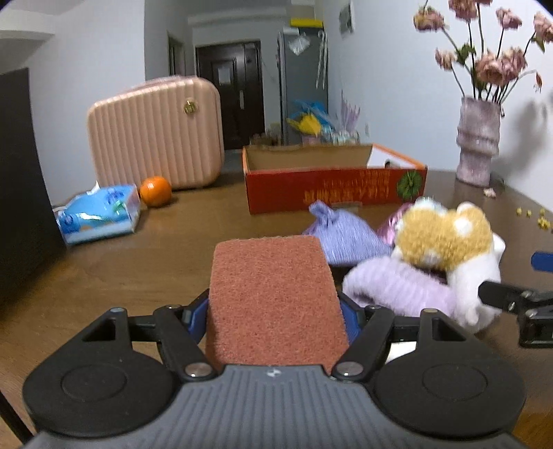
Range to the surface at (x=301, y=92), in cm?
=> approximately 266.3 centimetres
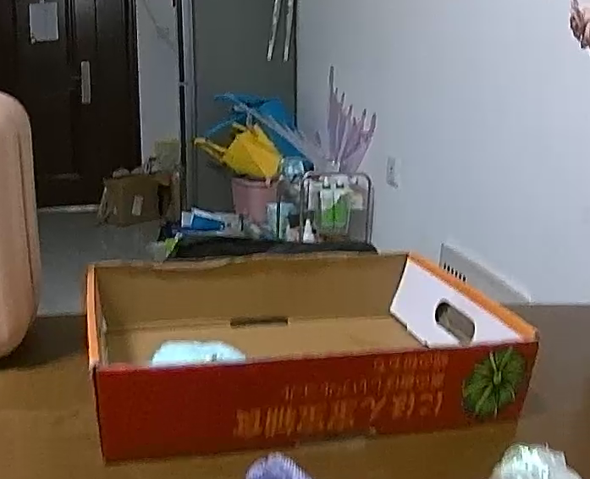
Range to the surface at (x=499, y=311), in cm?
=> approximately 50.1 centimetres
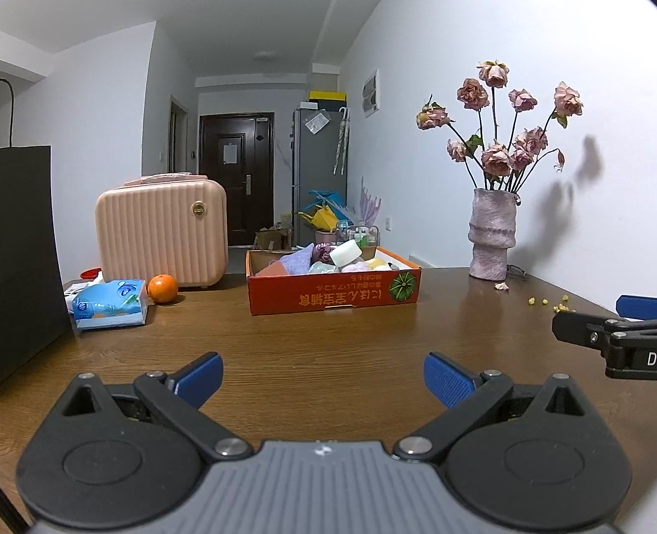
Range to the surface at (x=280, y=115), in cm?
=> approximately 443.2 centimetres
